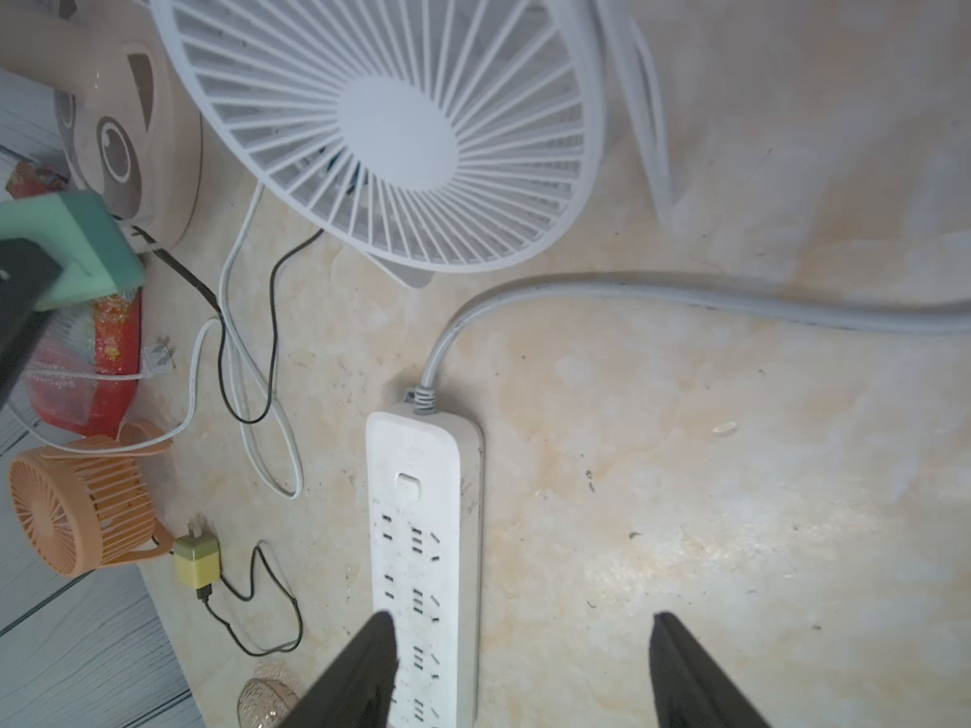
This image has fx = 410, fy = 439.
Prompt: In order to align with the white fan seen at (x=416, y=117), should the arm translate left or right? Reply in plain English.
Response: The white fan seen at (x=416, y=117) lies to the gripper's left.

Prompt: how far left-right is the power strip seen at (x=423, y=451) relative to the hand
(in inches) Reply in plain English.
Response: Relative to the jaws, the side-to-side position of the power strip seen at (x=423, y=451) is 2.3 in left.

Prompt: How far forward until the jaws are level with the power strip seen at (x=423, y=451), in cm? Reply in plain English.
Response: The gripper's remaining advance to be level with the power strip seen at (x=423, y=451) is 12.5 cm.

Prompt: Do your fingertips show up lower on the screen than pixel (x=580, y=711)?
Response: No.

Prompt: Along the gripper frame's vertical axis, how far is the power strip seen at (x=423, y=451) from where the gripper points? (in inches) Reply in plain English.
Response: The up/down move of the end effector in its own frame that lines it up with the power strip seen at (x=423, y=451) is 1.9 in down.

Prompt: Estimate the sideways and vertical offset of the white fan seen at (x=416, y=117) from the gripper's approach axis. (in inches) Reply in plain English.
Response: To line the gripper up with the white fan seen at (x=416, y=117) in its own frame, it should move 1.3 in left and 3.9 in up.

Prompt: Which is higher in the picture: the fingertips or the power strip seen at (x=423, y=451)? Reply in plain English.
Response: In the picture, the power strip seen at (x=423, y=451) appears higher than the fingertips.

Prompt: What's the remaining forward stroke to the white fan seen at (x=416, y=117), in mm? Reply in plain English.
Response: The approach-axis offset between the TCP and the white fan seen at (x=416, y=117) is 75 mm.

